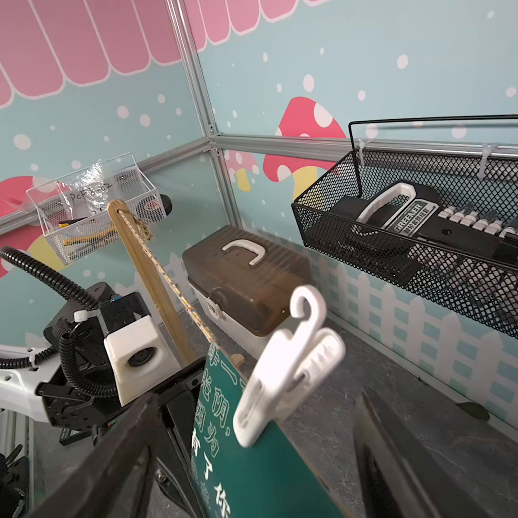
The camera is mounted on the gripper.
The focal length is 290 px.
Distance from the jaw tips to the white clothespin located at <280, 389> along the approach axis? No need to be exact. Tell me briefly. 3 centimeters in the pointing direction.
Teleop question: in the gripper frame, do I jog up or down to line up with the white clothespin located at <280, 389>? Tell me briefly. You'd move down.
